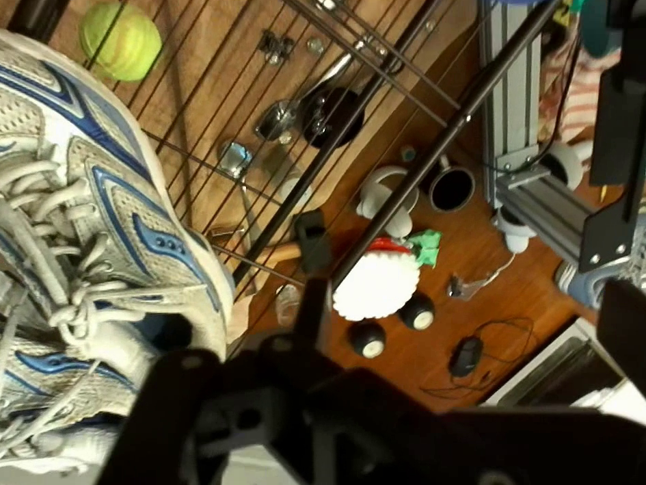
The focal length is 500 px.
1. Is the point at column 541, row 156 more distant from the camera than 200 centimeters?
no
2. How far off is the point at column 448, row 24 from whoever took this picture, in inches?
26.7 inches
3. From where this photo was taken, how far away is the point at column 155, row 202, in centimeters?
32.9 centimeters
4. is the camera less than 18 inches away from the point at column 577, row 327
no
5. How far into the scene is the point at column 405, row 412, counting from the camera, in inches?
3.4 inches
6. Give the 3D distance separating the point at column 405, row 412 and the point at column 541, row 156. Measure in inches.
32.3 inches
